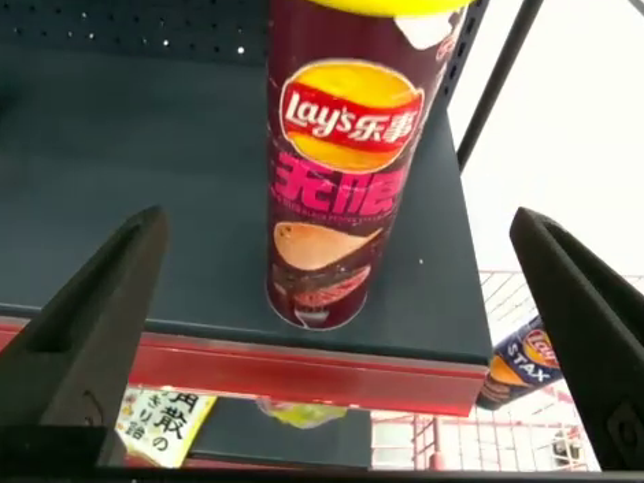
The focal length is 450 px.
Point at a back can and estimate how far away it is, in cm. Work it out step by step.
Pixel: (525, 367)
Edge pixels: (500, 342), (524, 394)
Size in the image = √((524 - 500)² + (394 - 342)²) = 57 px
Actual size ≈ 6.6 cm
Depth = focal length × actual size / size in the image = 450 × 6.6 / 57 = 52.1 cm
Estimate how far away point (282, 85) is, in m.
0.142
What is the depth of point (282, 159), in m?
0.167
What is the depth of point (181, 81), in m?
0.424
